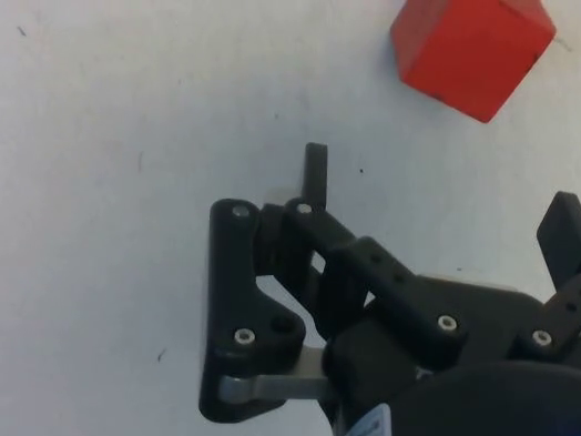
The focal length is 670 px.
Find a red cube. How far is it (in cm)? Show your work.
Position in the image: (474, 49)
Opposite edges: (396, 61), (536, 61)
Size in pixels = 536 - 396 = 140 px
Real size ≈ 6.1 cm
Distance from the camera = focal length · real size / size in pixels = 670 · 6.1 / 140 = 29.2 cm
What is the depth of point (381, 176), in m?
0.39
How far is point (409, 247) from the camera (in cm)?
42.9
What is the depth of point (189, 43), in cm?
32.7
